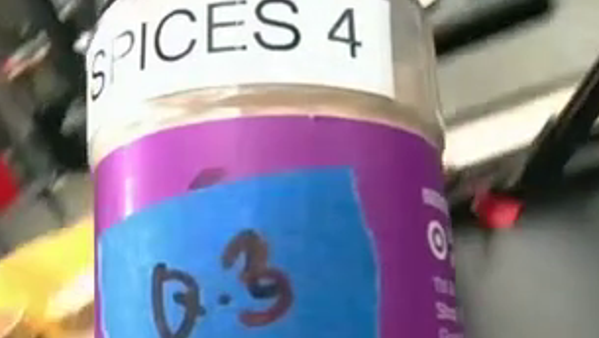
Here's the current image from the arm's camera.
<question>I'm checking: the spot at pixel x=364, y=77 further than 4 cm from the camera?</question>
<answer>yes</answer>
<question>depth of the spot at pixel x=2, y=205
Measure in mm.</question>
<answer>About 3203 mm.</answer>
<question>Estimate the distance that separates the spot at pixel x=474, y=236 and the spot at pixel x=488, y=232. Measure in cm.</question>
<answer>That's roughly 1.1 cm.</answer>
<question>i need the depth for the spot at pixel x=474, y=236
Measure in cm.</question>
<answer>Its depth is about 55.5 cm.</answer>
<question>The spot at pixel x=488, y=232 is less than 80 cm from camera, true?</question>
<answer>yes</answer>
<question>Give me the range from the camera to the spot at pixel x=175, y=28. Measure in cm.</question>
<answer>Depth: 7.1 cm.</answer>
